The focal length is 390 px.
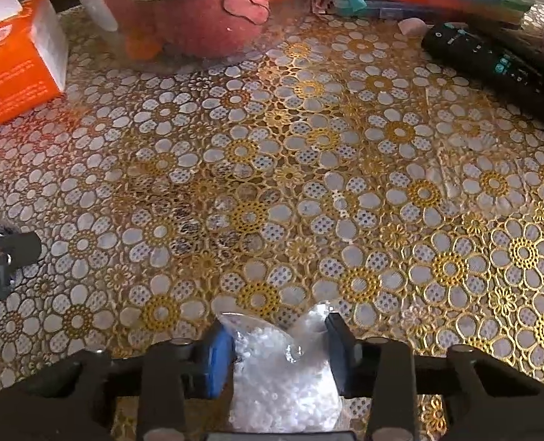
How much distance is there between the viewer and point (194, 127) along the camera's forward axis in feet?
0.798

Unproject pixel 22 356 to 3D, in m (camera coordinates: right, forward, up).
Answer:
(-0.138, 0.175, -0.074)

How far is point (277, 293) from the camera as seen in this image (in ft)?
0.608

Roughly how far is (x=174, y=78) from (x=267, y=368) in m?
0.219

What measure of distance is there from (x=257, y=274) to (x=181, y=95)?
14.4 cm

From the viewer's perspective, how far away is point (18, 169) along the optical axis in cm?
24.1

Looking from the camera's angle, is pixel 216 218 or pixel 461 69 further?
pixel 461 69

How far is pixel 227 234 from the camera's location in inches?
8.00

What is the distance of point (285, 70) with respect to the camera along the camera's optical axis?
0.264 meters

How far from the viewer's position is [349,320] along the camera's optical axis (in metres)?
0.176

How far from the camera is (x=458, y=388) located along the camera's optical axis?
69mm

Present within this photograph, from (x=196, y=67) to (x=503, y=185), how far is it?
0.227m

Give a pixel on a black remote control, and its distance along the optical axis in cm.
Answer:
(518, 75), 23.0 cm

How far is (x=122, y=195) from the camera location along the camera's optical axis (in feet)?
0.724

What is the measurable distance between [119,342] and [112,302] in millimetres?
22

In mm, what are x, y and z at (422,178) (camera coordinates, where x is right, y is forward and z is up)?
(86, 212, 25)

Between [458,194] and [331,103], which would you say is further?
[331,103]

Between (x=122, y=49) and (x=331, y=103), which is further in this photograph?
(x=122, y=49)
